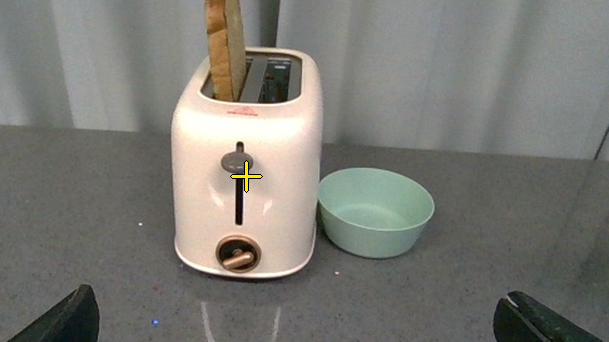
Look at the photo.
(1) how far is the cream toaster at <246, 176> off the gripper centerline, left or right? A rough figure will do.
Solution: 9 millimetres left
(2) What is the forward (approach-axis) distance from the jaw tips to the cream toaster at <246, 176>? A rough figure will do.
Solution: around 272 millimetres
